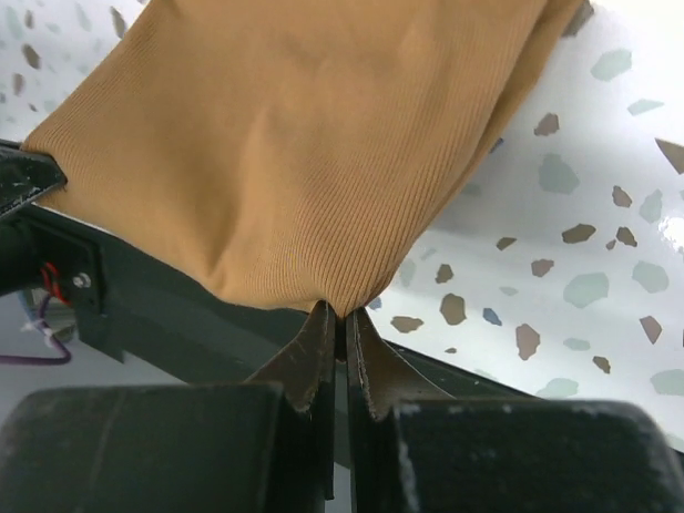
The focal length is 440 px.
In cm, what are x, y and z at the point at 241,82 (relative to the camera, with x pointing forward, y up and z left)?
(22.0, 8.8, 5.1)

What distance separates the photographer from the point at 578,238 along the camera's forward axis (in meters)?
0.20

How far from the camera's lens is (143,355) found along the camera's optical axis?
1.294ft

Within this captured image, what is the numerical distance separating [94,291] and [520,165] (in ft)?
1.19

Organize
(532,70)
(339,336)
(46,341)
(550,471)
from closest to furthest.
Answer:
(550,471)
(339,336)
(532,70)
(46,341)

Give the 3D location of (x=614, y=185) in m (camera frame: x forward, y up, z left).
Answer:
(0.186, 0.031, -0.118)

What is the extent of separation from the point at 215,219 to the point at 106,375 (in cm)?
34.6

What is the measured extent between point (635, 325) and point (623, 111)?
96mm

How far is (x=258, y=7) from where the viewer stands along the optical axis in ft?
0.73

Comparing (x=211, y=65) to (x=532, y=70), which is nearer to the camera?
(x=532, y=70)

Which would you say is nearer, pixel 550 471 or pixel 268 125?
pixel 550 471

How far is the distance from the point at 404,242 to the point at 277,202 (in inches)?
2.17

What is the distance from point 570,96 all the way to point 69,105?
0.22 m

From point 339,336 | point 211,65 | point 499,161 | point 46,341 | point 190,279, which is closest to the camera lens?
point 339,336

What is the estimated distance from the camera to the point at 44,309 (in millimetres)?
456

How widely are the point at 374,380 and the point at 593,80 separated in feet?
0.55

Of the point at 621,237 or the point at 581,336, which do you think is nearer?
the point at 621,237

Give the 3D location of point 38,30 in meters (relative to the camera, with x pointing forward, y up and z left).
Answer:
(0.328, 0.170, 0.228)

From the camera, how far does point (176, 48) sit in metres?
0.23

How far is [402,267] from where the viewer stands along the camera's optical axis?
24.7 cm

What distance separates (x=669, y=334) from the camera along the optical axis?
193mm

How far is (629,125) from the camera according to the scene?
177mm

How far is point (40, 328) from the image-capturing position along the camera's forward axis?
0.48 metres
